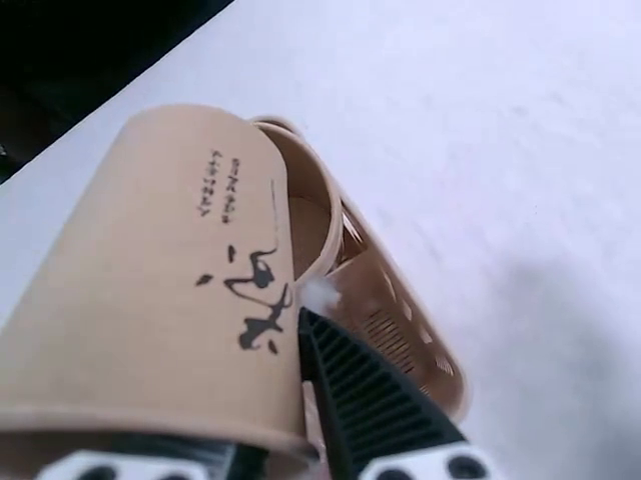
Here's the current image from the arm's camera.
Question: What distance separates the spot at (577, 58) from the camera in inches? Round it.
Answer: 12 inches or so.

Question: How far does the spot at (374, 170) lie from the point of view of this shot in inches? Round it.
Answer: It's 13 inches away.

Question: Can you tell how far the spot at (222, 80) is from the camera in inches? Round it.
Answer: Somewhere near 14 inches.

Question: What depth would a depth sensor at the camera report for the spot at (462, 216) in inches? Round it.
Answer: Roughly 12 inches.

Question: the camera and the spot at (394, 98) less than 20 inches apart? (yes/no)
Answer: Yes.

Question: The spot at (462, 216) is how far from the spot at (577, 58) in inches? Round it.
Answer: Around 5 inches.

